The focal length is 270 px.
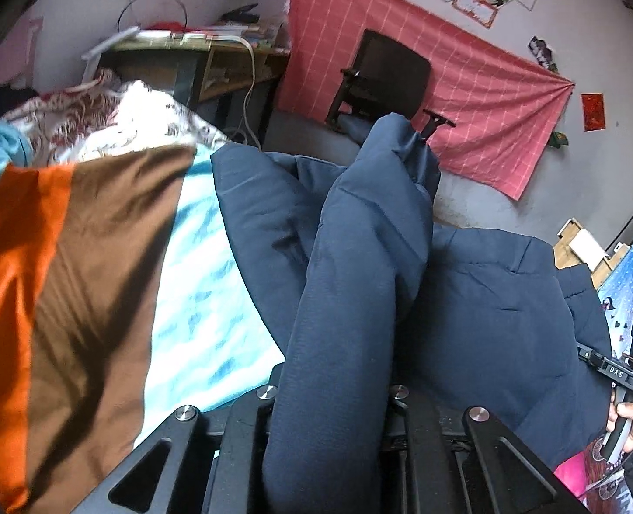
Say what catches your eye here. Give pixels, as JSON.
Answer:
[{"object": "striped blanket", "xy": [88, 283]}, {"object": "blue jacket", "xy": [481, 292]}]

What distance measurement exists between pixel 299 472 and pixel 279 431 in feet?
0.042

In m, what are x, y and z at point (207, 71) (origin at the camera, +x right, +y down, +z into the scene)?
(-0.259, -0.436, 0.479)

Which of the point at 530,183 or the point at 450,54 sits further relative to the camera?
the point at 530,183

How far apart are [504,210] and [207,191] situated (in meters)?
2.167

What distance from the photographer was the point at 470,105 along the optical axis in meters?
1.275

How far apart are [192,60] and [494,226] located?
2224 mm

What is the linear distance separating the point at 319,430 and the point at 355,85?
4.799ft

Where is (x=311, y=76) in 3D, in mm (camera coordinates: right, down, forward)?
(-43, -1033, 1279)

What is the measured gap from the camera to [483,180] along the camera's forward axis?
1.611 meters

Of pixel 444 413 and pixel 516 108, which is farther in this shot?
pixel 516 108

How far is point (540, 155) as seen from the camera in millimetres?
1364

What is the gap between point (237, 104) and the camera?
1471mm

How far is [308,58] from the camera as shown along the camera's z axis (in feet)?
3.949

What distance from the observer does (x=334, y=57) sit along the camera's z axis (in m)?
1.190

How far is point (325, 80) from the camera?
4.236 ft

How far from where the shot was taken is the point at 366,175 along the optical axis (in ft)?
0.491

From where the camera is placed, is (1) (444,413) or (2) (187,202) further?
(2) (187,202)
